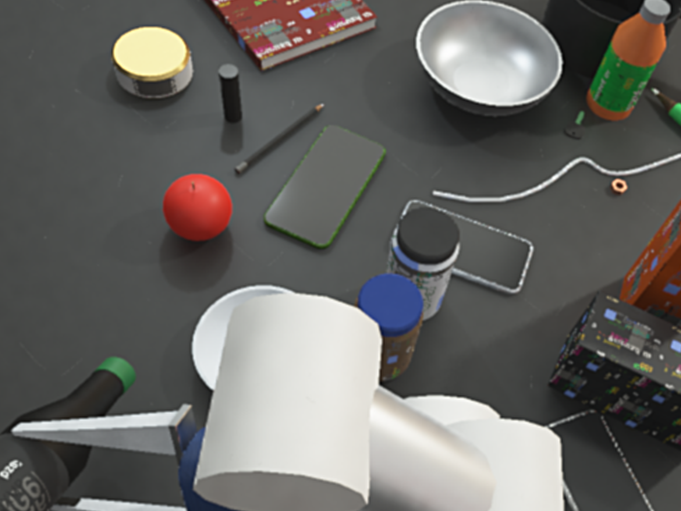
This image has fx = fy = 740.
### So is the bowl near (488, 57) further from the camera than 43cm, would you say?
Yep

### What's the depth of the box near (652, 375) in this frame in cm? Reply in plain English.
I'd say 61.8cm.

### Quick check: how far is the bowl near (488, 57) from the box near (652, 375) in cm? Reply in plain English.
Around 50.2cm.

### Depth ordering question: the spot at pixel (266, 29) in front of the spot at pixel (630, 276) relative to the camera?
Nope

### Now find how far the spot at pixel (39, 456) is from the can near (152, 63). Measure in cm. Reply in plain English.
My estimate is 49.4cm.

